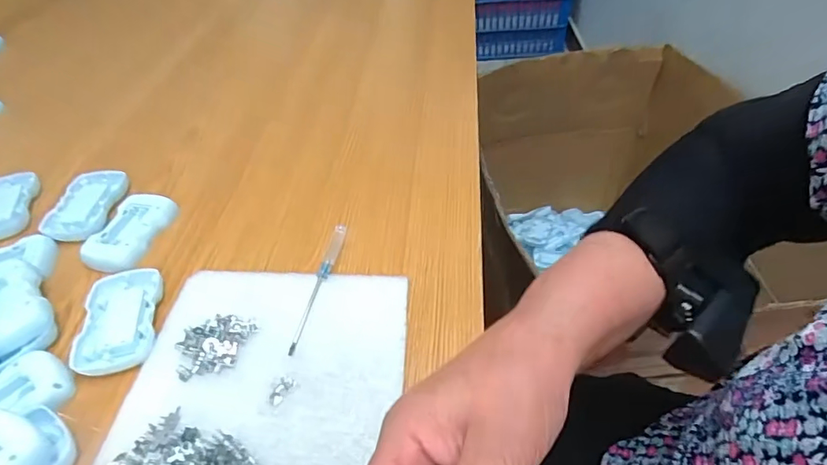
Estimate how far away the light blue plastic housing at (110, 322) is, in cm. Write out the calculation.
Edges: (134, 269), (104, 375)
Actual size ≈ 8.6 cm
Size in pixels = √((134 - 104)² + (375 - 269)²) = 110 px
Focal length ≈ 490 px
Depth = focal length × actual size / size in pixels = 490 × 8.6 / 110 = 38.3 cm
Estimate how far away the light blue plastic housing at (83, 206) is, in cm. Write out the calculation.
Edges: (113, 170), (58, 241)
Actual size ≈ 8.9 cm
Size in pixels = √((113 - 58)² + (241 - 170)²) = 90 px
Depth = focal length × actual size / size in pixels = 490 × 8.9 / 90 = 48.5 cm
